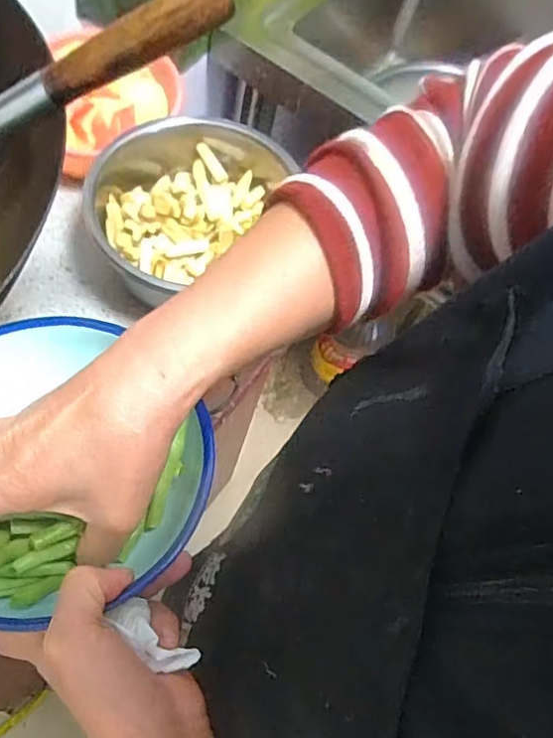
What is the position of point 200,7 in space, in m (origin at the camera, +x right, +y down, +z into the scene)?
(-0.052, -0.199, 0.389)

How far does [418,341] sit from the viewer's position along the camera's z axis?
10.33 inches

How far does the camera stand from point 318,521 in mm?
240

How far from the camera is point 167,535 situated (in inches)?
11.67

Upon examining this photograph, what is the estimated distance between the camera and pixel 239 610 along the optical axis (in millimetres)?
255

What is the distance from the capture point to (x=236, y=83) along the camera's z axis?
3.014 feet

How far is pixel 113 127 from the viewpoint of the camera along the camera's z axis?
2.365 ft

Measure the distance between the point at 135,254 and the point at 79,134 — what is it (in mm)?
170

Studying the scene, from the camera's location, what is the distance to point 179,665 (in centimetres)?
23.7

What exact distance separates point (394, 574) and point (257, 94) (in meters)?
0.86

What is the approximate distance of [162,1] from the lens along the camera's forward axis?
38.7cm

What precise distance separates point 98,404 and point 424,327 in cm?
14.4

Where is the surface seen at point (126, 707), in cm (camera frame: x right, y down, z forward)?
(-5.9, 13.7, 19.7)

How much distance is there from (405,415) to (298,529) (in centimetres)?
6.5

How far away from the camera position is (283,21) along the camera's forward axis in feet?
3.08

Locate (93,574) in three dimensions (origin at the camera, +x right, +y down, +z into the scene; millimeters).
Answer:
(-82, 94, 231)

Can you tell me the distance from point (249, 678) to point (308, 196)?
226 mm
